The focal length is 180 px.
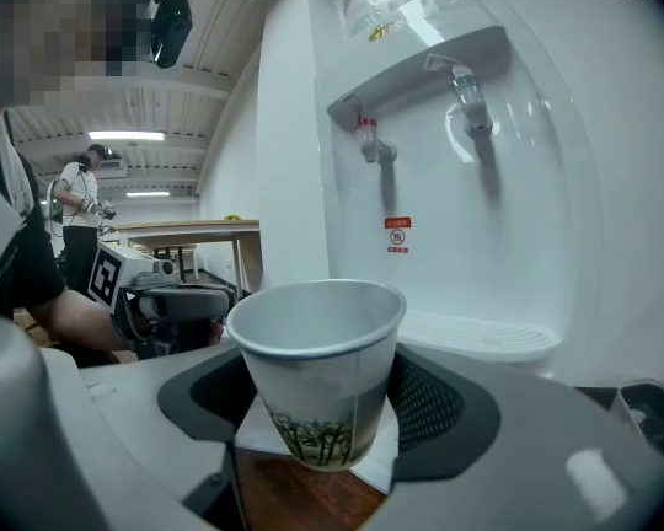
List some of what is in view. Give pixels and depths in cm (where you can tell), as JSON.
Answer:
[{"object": "cup", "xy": [322, 369]}, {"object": "drip tray", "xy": [476, 332], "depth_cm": 15.0}]

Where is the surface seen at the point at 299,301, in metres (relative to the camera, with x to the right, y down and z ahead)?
(-0.017, 0.020, 0.098)

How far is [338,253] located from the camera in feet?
0.887

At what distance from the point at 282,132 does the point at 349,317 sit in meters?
0.836

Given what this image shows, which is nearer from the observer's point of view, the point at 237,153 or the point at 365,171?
the point at 365,171

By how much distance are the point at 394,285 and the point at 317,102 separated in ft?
1.019

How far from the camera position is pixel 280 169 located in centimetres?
68.8

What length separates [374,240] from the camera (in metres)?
0.253

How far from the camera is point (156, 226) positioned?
32.57 inches

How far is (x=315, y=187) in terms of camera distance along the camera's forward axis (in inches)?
21.87

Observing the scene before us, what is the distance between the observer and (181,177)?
11.963 ft

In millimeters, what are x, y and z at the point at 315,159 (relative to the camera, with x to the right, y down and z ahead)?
(-52, -336, 533)

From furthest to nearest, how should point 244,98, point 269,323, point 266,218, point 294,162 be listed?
point 244,98, point 266,218, point 294,162, point 269,323

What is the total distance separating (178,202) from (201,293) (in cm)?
587.1

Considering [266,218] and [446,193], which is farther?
[266,218]

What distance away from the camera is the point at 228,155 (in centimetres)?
192.9

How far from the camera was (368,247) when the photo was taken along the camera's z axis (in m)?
0.262

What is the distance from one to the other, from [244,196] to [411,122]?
177.4 centimetres
